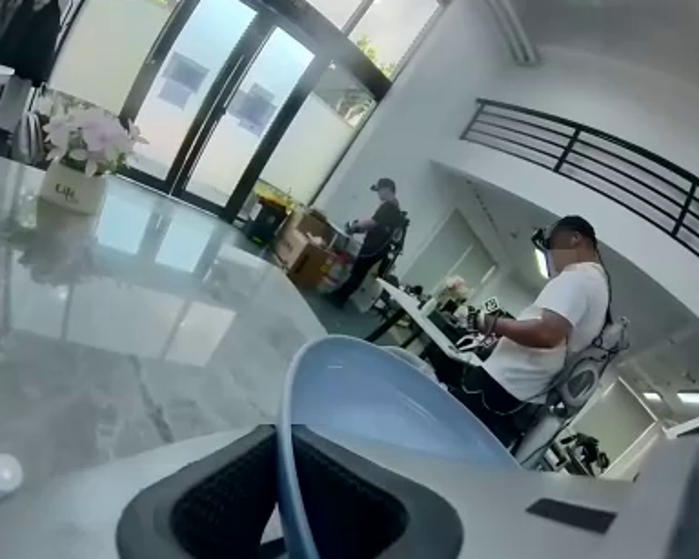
the depth at the spot at (161, 44)?
~6.0 feet
The spot at (417, 275) is how far from the camera?
~18.4 feet
Please estimate how far the spot at (457, 90) lies from the spot at (161, 44).
~12.9 feet
